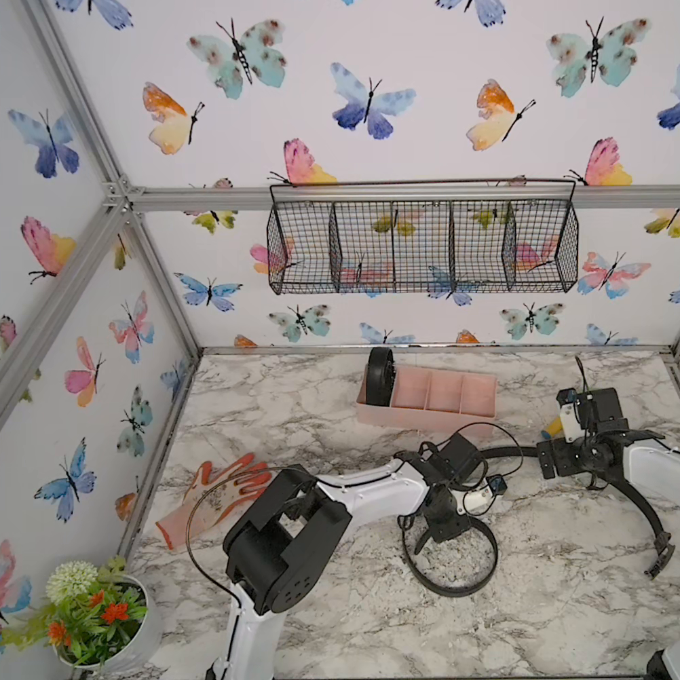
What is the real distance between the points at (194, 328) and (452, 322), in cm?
61.9
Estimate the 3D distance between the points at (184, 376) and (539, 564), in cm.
92.0
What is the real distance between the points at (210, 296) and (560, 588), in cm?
94.7
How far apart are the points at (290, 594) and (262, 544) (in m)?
0.06
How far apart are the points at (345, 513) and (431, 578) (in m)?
0.42
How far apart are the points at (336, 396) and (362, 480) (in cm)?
56.0
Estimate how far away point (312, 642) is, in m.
0.82
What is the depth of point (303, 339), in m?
1.26
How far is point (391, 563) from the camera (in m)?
0.91
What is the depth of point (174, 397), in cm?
120.1
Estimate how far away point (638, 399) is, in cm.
114.2
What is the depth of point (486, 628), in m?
0.84
